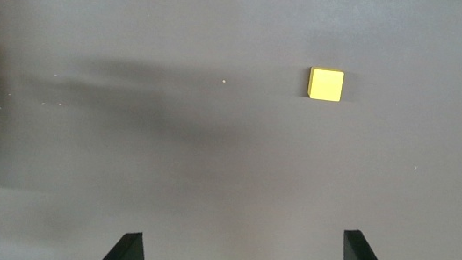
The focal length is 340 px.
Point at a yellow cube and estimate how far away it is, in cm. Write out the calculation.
Pixel: (326, 81)
Endpoints: (309, 82), (342, 86)
Size in pixels = √((342 − 309)² + (86 − 82)²) = 33 px
True size ≈ 5.4 cm
Distance = focal length × true size / size in pixels = 340 × 5.4 / 33 = 55.6 cm
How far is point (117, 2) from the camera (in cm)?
58.6
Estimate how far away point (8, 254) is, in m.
0.73
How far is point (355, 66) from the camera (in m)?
0.59
